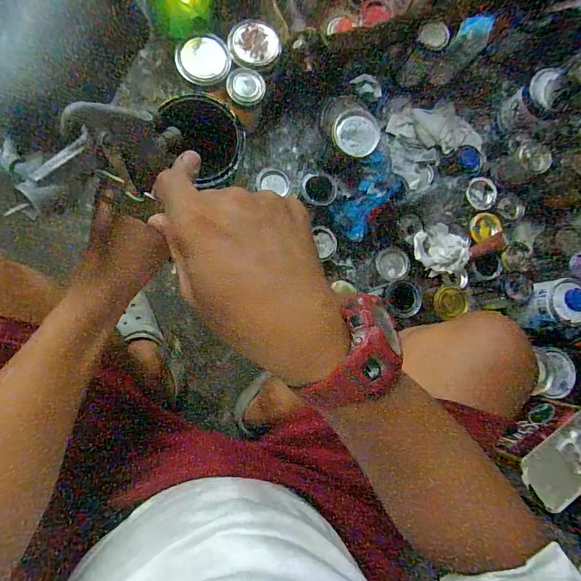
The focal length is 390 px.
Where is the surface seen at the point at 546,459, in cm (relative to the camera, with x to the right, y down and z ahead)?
(42.6, 28.2, 64.4)

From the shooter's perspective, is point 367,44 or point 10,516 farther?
point 367,44

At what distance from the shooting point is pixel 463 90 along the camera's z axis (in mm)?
908

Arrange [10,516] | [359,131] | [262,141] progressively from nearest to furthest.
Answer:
[10,516] < [359,131] < [262,141]

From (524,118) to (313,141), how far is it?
46.9 centimetres

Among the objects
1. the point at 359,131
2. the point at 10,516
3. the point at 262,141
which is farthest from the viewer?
the point at 262,141

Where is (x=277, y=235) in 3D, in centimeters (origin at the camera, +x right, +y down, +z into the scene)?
(-0.7, -3.2, 22.3)

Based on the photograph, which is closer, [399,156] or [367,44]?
[367,44]

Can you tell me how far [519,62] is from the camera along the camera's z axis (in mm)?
886

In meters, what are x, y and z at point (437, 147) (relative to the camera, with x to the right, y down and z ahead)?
(0.342, -0.332, 0.898)

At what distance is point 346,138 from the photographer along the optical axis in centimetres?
75.6

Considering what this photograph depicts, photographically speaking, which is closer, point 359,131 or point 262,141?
point 359,131

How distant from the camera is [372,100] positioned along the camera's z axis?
862 mm

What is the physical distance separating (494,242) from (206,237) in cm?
80.4

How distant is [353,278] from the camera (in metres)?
0.866

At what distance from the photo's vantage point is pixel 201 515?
1.171 feet

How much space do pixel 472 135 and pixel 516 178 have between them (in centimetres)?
15.2

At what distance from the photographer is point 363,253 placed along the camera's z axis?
2.815ft

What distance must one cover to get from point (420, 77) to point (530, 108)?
0.247 m

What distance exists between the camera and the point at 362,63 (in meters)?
0.827

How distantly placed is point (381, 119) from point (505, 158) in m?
0.298

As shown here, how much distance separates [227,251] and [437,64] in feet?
2.916

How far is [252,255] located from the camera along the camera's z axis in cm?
21.6
